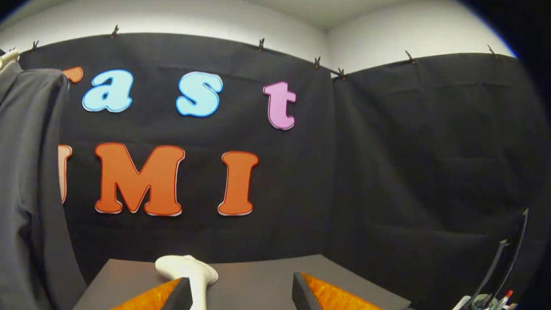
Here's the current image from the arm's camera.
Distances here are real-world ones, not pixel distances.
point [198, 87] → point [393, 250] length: 1313 mm.
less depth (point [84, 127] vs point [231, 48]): Point [84, 127].
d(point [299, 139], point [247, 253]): 720 mm.
